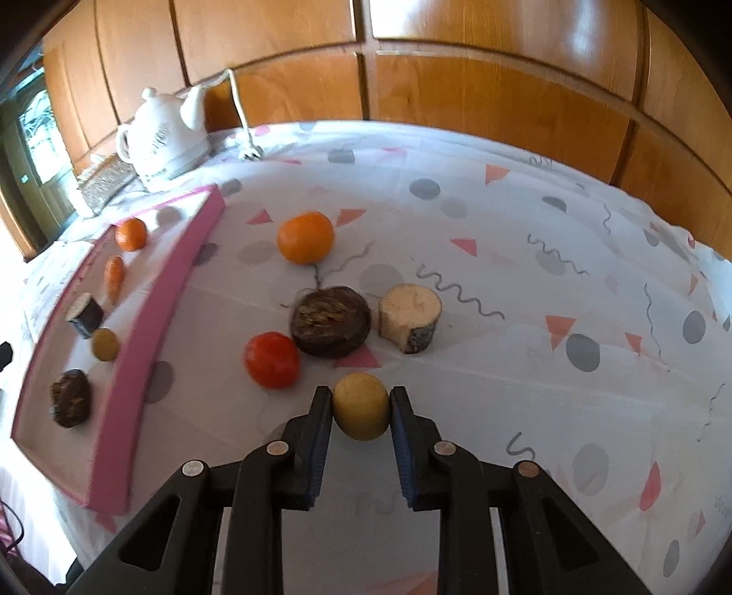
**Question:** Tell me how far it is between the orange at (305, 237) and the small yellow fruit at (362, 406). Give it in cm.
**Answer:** 12.1

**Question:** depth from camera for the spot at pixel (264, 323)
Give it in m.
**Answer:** 0.171

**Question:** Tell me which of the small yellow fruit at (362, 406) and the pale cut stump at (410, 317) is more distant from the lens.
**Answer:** pale cut stump

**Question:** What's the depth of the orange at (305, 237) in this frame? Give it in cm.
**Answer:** 18.0

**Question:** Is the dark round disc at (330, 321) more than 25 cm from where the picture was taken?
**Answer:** No.

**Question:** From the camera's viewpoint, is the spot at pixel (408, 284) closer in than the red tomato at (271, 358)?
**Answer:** No.

